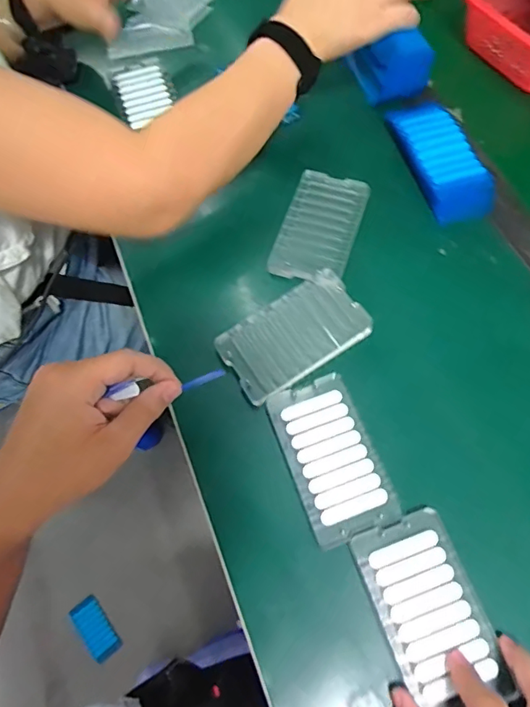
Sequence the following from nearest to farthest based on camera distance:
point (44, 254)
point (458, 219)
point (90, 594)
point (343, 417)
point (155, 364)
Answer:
point (155, 364), point (343, 417), point (458, 219), point (44, 254), point (90, 594)

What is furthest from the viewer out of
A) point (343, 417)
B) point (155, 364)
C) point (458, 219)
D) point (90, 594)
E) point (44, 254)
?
point (90, 594)

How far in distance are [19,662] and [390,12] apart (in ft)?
3.975

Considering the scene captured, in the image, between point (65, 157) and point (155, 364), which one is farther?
point (65, 157)

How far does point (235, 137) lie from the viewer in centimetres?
41.6

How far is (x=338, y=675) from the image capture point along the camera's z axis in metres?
0.334

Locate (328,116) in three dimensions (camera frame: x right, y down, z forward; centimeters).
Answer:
(7.6, -28.2, 58.2)

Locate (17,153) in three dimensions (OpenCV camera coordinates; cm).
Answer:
(-46.4, -37.6, 93.8)

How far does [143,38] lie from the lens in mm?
627

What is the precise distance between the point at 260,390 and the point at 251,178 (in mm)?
267

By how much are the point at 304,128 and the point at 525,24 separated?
0.324 meters

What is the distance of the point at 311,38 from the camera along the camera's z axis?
43.9cm

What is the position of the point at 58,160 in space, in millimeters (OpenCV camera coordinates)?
(-449, -421, 1085)

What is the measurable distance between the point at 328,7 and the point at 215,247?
0.830 feet

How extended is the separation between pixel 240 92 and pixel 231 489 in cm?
32.2

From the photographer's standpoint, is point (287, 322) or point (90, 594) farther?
point (90, 594)

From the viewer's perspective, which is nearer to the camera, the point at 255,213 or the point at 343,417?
the point at 343,417

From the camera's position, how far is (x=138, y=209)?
0.393 meters

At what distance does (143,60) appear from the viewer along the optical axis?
58.5cm

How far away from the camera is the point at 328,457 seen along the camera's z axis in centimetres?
37.7

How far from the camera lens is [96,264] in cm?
71.7

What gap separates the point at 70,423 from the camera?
11.51 inches

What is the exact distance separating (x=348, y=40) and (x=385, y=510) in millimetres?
399
